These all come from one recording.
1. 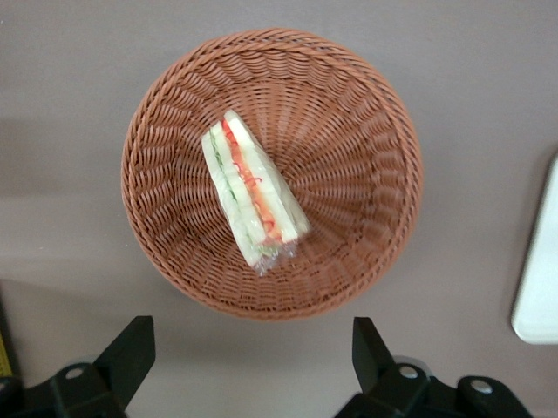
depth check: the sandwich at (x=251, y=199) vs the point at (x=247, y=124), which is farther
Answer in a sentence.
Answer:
That would be the point at (x=247, y=124).
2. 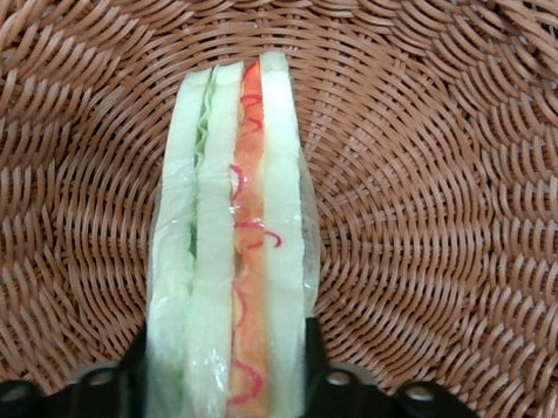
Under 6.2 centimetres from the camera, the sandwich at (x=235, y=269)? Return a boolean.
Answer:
false
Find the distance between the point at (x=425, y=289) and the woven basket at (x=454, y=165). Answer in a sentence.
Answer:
They're about 6.3 centimetres apart.
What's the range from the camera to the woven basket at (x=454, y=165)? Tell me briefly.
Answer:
21.9 centimetres or so.
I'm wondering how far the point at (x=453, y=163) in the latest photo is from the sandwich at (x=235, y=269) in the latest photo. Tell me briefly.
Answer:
About 13.3 centimetres apart.
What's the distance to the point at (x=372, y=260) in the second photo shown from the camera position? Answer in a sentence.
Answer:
I'd estimate 22.9 centimetres.
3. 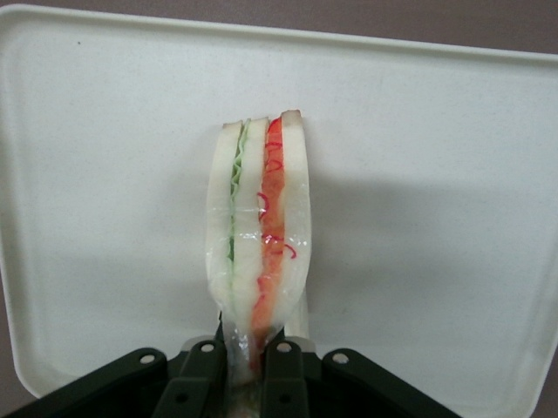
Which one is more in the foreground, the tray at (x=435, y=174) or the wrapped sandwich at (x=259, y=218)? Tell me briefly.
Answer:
Going with the wrapped sandwich.
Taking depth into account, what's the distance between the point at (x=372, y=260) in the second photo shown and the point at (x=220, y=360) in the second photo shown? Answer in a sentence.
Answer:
They're about 12.4 centimetres apart.
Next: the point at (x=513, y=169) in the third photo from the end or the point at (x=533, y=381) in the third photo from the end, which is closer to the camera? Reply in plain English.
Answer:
The point at (x=513, y=169) in the third photo from the end, by the look of it.
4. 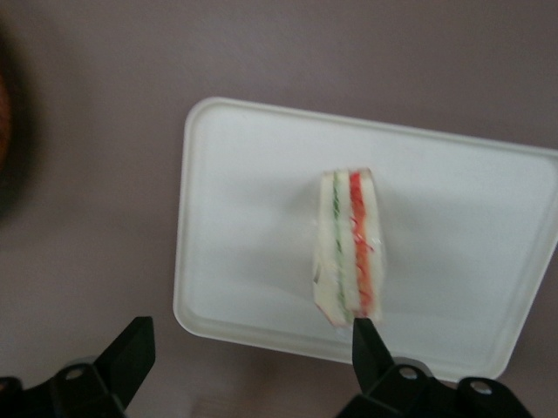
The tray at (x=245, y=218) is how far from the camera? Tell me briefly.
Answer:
35.9 centimetres.
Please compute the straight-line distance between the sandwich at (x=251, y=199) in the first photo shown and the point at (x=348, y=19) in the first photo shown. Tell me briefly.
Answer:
Around 20.7 centimetres, point to point.
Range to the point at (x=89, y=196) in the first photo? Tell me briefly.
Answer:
38.7 centimetres, roughly.
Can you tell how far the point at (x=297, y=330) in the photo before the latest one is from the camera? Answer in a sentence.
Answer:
Its depth is about 16.7 centimetres.
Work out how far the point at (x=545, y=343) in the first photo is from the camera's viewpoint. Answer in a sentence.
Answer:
It's about 45.6 centimetres away.
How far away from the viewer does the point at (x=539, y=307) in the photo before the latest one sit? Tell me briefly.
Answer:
Close to 23.5 centimetres.
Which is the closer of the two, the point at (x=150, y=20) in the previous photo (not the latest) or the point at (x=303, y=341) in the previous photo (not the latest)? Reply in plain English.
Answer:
Closer: the point at (x=303, y=341) in the previous photo (not the latest)
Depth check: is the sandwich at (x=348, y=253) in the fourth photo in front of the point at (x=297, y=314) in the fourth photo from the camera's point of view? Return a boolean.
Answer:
true
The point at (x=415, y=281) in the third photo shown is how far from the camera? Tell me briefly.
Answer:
Depth: 23.1 centimetres.
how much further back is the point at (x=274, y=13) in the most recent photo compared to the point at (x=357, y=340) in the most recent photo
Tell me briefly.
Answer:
Something like 17.0 centimetres.
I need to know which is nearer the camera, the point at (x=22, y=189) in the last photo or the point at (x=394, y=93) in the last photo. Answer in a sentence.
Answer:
The point at (x=394, y=93) in the last photo is closer.
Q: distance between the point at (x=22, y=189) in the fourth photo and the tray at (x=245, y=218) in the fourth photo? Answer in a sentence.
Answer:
It's about 25.1 centimetres.
